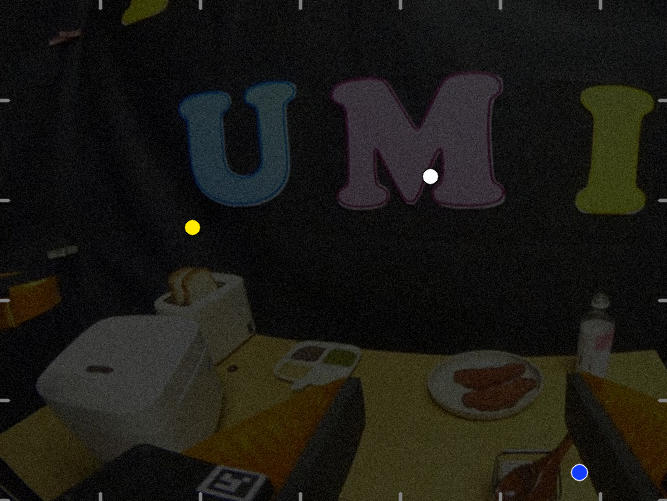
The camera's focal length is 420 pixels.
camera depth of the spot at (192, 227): 1058 millimetres
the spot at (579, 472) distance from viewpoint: 404 millimetres
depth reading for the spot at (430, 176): 828 millimetres
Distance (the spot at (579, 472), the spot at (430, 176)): 687 millimetres
